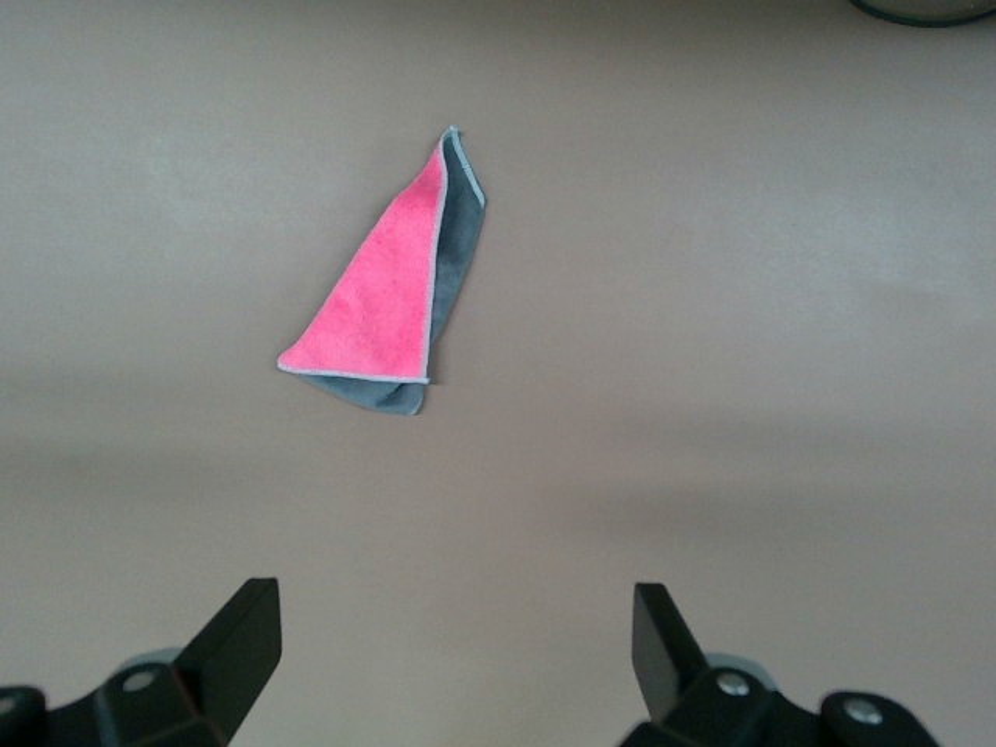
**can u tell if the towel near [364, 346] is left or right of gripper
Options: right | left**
left

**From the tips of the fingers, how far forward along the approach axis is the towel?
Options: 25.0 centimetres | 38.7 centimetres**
38.7 centimetres

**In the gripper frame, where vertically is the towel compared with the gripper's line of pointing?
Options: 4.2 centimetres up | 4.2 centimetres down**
4.2 centimetres up

